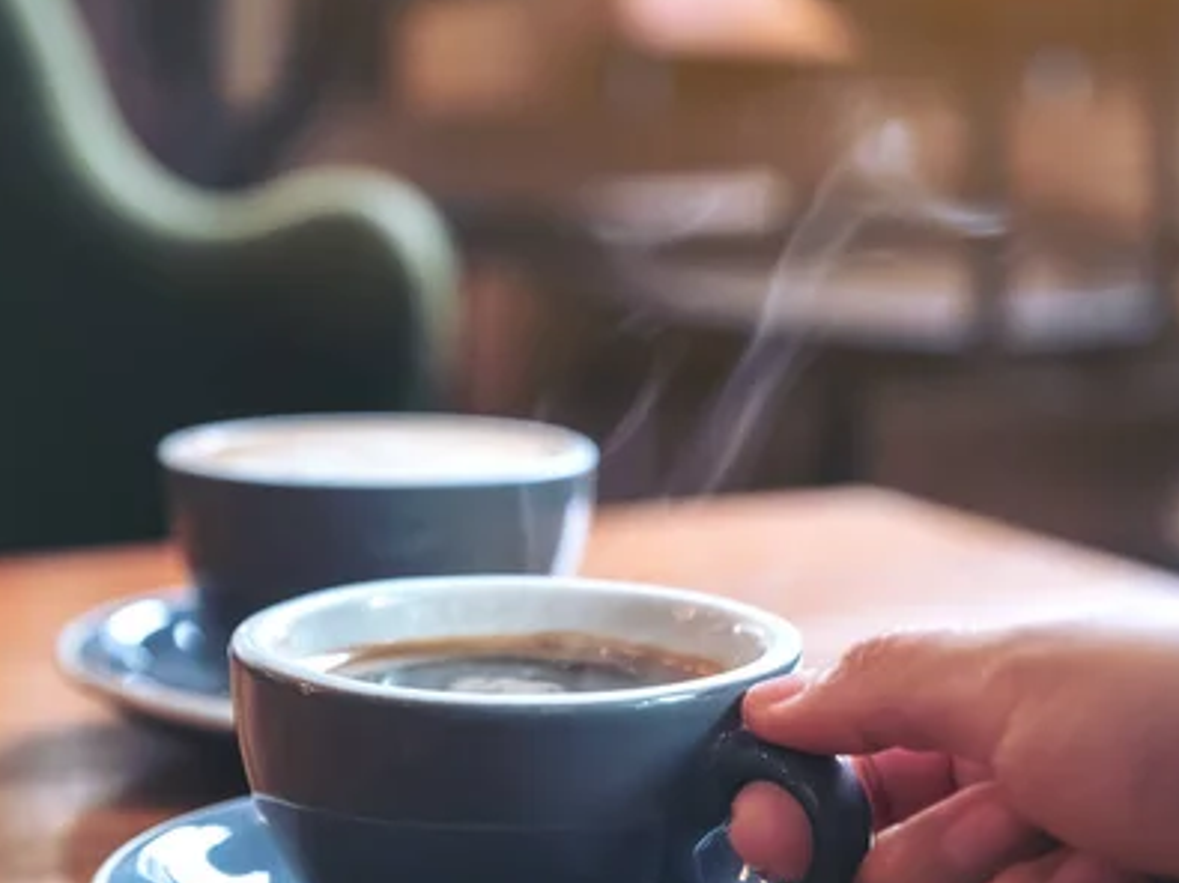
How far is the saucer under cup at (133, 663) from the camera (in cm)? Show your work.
Edges: (54, 660), (226, 660)
Actual size ≈ 5.9 cm
Size in the image = 226 − 54 = 172 px
Focal length ≈ 2150 px
Distance from the camera = focal length × actual size / size in the image = 2150 × 5.9 / 172 = 73.8 cm
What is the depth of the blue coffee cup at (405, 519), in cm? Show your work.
Edges: (176, 536), (599, 459)
Actual size ≈ 14.1 cm
Size in the image = √((599 − 176)² + (536 − 459)²) = 430 px
Distance from the camera = focal length × actual size / size in the image = 2150 × 14.1 / 430 = 70.5 cm
